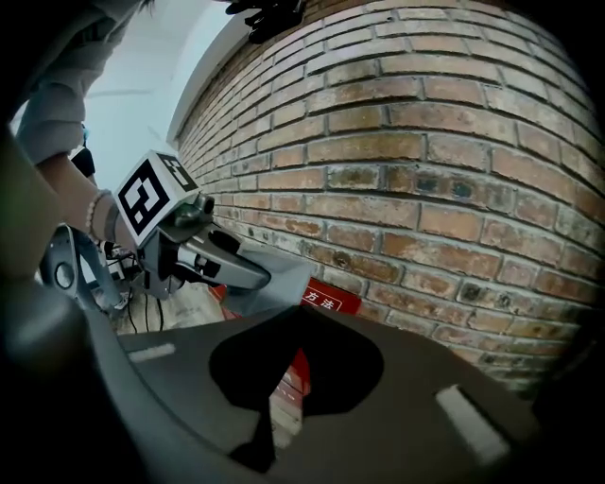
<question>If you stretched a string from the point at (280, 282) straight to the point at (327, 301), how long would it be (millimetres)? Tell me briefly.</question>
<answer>~162 mm</answer>
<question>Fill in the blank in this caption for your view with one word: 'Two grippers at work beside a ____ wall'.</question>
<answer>Brick</answer>
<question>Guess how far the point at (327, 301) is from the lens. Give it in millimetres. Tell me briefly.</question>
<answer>It's roughly 288 mm from the lens.</answer>
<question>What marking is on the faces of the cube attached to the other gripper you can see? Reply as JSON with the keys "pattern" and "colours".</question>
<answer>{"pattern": "square code marker", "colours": ["black", "white"]}</answer>
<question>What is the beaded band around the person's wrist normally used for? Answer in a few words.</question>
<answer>Worn as jewellery</answer>
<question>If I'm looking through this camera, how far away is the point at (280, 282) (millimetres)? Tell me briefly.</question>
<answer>Looks like 171 mm.</answer>
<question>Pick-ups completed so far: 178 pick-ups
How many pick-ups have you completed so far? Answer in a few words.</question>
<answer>178 pick-ups</answer>
